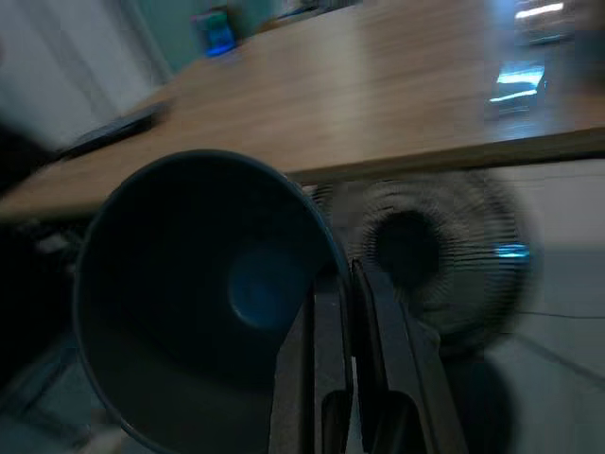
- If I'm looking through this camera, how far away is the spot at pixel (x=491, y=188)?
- around 51.5 cm
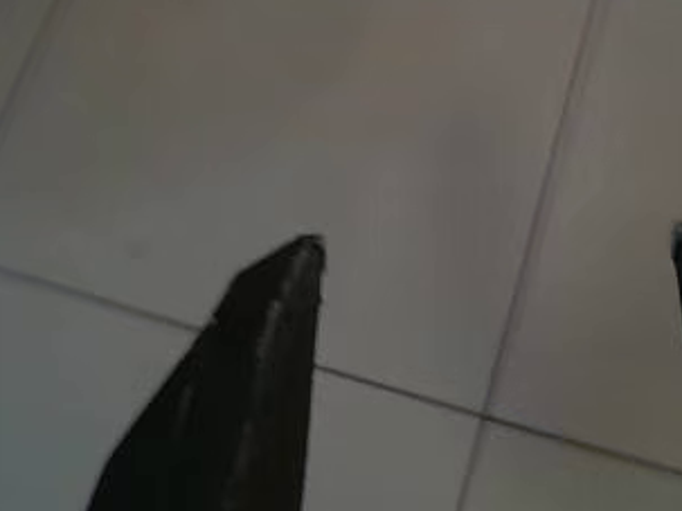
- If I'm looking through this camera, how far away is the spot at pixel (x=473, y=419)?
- around 75.5 cm
